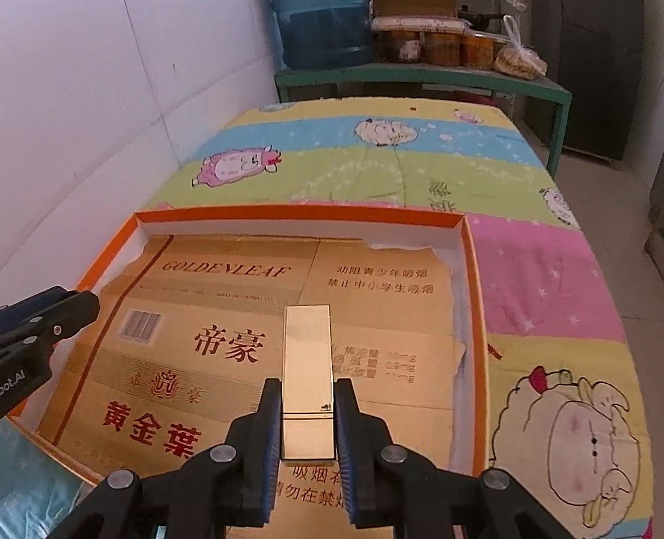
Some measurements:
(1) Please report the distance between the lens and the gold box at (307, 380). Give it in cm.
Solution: 11.4 cm
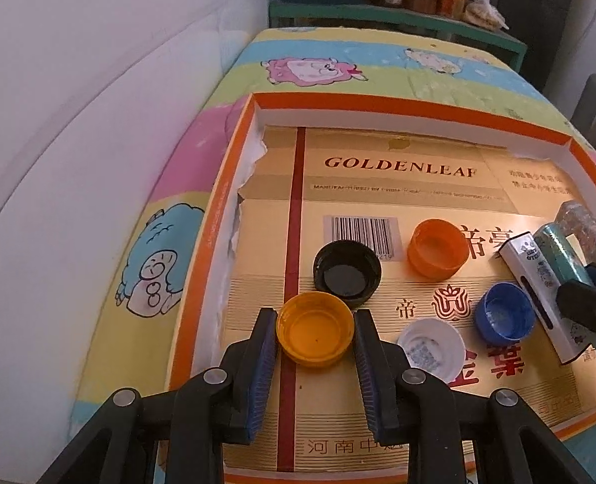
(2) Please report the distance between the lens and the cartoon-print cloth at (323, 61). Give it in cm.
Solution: 34.9 cm
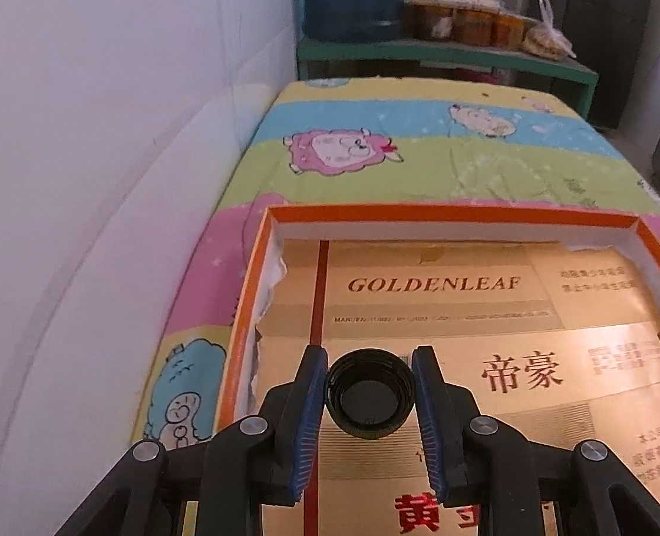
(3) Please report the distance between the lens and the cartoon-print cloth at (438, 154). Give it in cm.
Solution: 35.3 cm
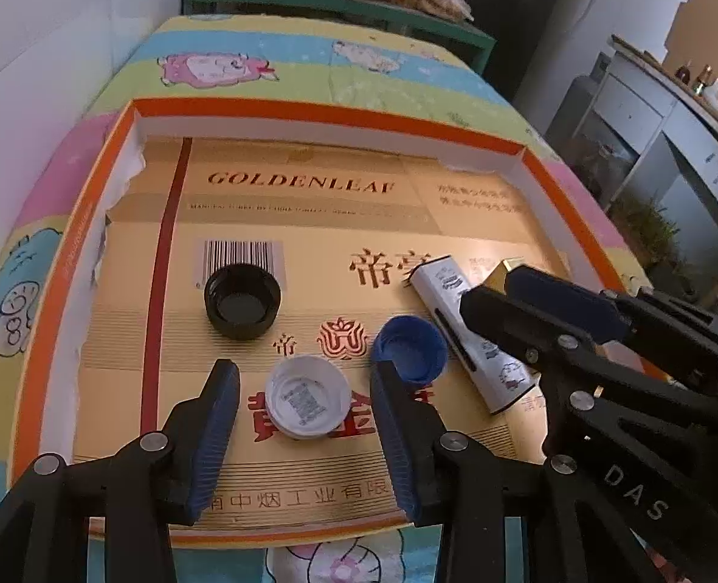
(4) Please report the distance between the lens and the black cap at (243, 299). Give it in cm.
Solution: 14.8 cm
